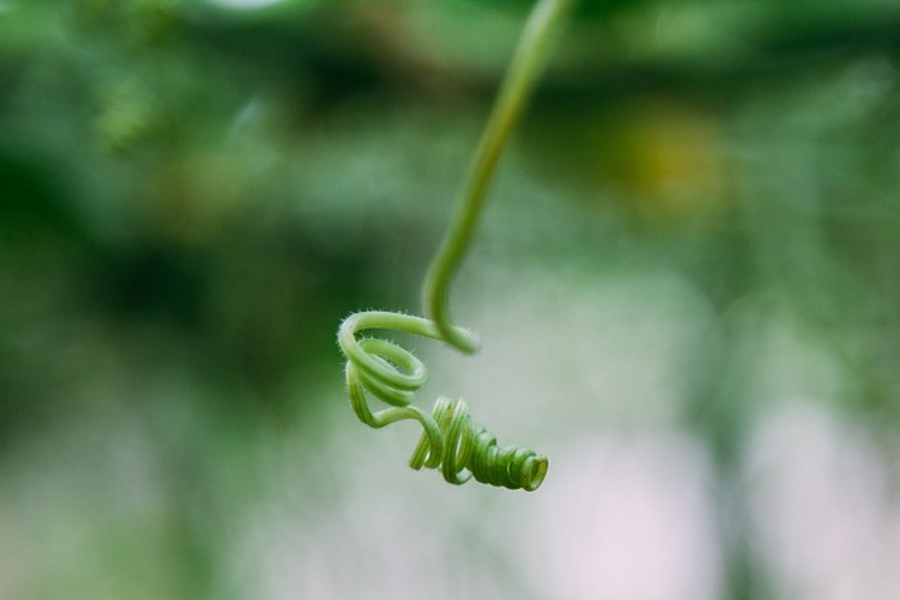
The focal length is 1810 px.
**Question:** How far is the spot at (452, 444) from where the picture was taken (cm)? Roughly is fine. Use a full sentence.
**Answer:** In camera coordinates, the spot at (452, 444) has a depth of 22 cm.

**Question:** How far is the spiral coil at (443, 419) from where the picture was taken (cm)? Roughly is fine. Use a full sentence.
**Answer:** In camera coordinates, the spiral coil at (443, 419) has a depth of 22 cm.

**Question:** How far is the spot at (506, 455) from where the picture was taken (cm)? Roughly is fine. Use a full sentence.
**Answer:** In camera coordinates, the spot at (506, 455) has a depth of 21 cm.

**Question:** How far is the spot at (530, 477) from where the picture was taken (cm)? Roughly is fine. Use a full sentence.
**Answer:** In camera coordinates, the spot at (530, 477) has a depth of 21 cm.

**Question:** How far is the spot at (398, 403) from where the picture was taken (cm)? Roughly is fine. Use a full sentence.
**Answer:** In camera coordinates, the spot at (398, 403) has a depth of 22 cm.

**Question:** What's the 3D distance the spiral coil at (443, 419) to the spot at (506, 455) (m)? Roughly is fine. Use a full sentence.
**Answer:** The actual distance between the spiral coil at (443, 419) and the spot at (506, 455) is close to 0.01 m.

